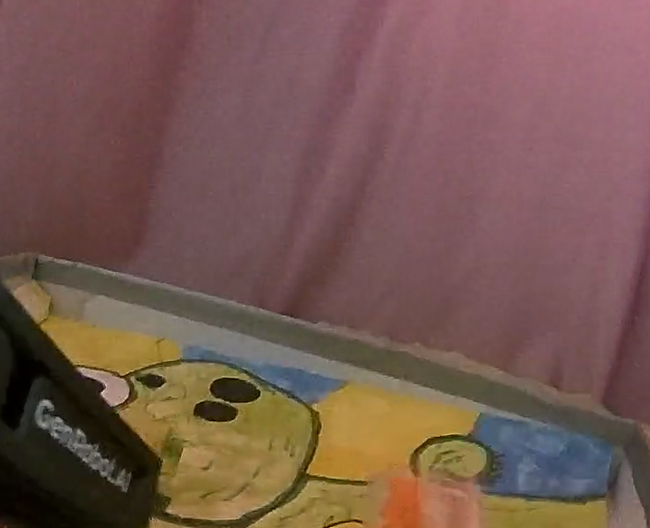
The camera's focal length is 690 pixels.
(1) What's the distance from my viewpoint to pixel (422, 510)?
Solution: 0.145 metres
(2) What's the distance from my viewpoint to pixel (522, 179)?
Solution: 0.451 metres
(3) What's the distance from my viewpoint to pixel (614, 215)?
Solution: 0.430 metres
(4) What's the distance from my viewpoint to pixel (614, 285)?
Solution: 0.438 metres
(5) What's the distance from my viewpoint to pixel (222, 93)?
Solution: 0.537 metres
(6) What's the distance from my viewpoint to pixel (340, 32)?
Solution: 0.505 metres
